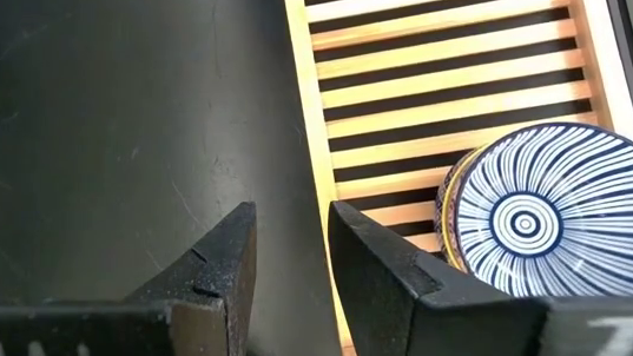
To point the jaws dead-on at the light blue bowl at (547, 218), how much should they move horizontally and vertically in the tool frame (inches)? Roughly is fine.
The sideways and vertical offset from the gripper's axis to the light blue bowl at (547, 218) is 6 inches to the right and 2 inches down.
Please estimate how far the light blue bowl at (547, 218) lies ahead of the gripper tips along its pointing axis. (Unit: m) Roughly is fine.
About 0.10 metres along the axis.
